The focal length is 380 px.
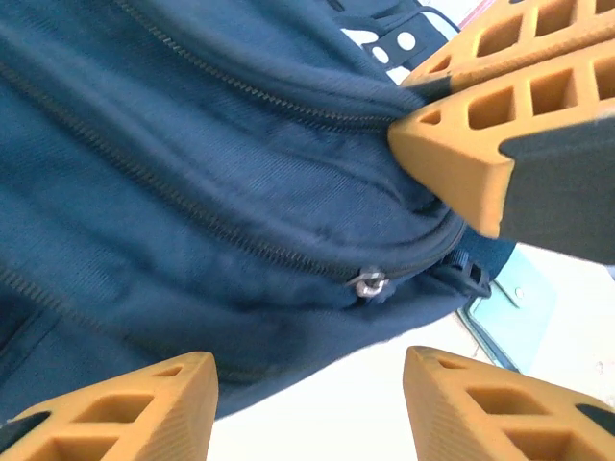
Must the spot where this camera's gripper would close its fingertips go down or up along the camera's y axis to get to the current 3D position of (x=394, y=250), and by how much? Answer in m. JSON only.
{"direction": "up", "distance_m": 0.027}

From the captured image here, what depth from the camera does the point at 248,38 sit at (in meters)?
0.098

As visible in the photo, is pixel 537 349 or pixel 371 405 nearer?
pixel 371 405

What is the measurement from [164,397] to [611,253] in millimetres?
110

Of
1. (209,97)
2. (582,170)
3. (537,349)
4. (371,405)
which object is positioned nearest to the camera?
(582,170)

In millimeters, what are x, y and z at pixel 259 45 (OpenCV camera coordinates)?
(-12, -48, 99)

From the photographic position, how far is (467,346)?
298mm

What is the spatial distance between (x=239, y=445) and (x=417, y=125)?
18.7cm

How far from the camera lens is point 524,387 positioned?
0.226 feet

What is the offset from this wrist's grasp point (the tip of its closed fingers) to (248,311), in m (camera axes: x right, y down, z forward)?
(-0.018, -0.008, 0.025)

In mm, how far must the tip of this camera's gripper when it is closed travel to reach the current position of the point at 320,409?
154

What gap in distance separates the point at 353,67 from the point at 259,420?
0.619 feet

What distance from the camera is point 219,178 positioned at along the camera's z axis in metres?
0.098

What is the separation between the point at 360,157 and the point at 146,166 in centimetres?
5.9

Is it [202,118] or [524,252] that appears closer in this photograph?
[202,118]

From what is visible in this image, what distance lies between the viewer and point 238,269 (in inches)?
4.38

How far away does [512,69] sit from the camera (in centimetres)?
8.8

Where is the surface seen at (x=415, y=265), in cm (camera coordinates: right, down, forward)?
(3.9, 1.3, 12.9)

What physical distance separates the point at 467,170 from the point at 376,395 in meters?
0.201

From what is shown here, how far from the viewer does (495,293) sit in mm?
334

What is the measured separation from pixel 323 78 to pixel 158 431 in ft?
0.277

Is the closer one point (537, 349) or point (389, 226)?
point (389, 226)

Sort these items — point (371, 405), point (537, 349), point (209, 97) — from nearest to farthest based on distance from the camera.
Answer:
point (209, 97) → point (371, 405) → point (537, 349)

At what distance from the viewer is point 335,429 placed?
226 millimetres

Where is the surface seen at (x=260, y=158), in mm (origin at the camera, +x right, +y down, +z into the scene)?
(-11, -19, 101)

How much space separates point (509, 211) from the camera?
0.092 meters

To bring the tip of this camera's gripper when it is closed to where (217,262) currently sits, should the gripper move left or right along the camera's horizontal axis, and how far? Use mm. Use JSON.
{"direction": "left", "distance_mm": 26}
